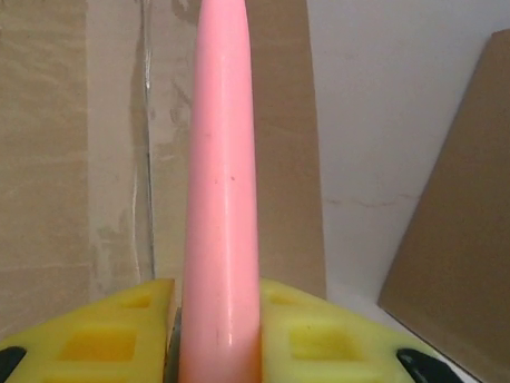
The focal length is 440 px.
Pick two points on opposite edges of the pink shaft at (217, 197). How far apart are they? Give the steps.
Actual size ≈ 1.1 cm
Edges: (188, 197), (255, 197)
Apparent size = 255 - 188 = 67 px
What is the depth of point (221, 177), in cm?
6.8
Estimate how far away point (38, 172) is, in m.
0.168
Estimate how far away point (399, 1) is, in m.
0.348
